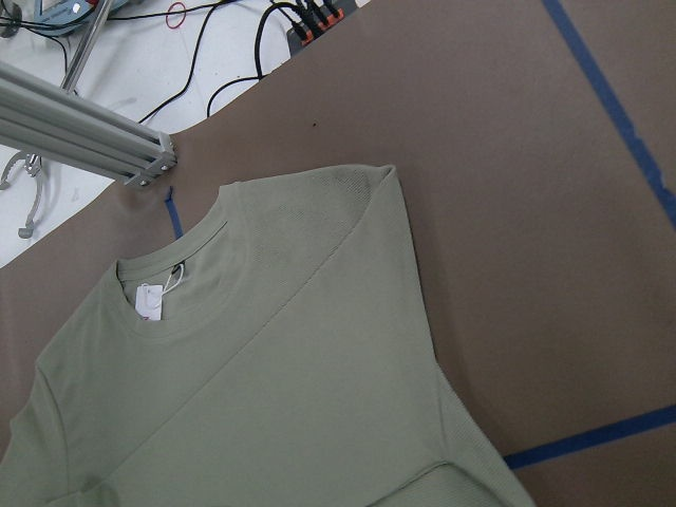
- camera to the surface at (508, 334) distance pls
In millimetres, please.
= 359
- Range to the surface at (211, 66), in millimetres?
= 681
- When you look at this picture and think about how far things are from the camera, which would you say is nearer, the surface at (222, 27) or the surface at (461, 73)?
= surface at (461, 73)
- Let me know the depth of the surface at (294, 277). In millimetres, please.
= 449
- What's the front-to-back distance from the surface at (349, 447) to the surface at (179, 250), relative to the camera, in millimetres?
= 120
